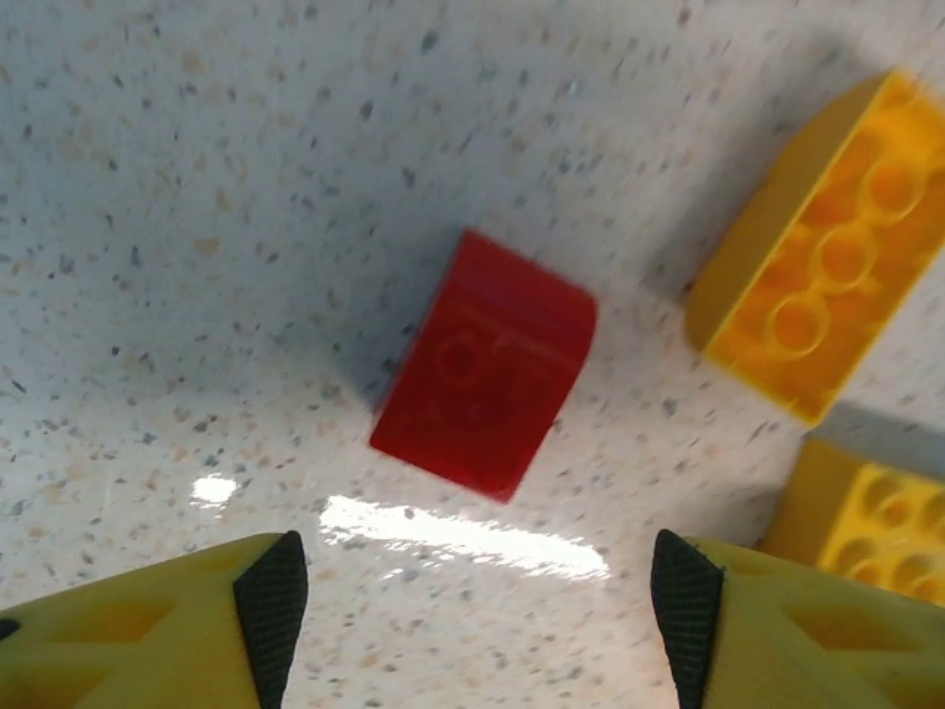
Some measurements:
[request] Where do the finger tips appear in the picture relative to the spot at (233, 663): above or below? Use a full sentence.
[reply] In the picture, the finger tips are above the spot at (233, 663).
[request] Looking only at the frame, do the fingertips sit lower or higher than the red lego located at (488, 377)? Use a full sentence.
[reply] The fingertips are lower in the frame.
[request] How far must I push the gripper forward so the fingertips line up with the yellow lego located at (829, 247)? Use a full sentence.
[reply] Only counting the approach direction, the yellow lego located at (829, 247) is forward of the fingertip plane by 4.3 cm.
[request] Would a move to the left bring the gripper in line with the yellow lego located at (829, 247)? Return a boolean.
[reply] false
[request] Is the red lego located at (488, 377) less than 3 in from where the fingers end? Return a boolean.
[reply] true
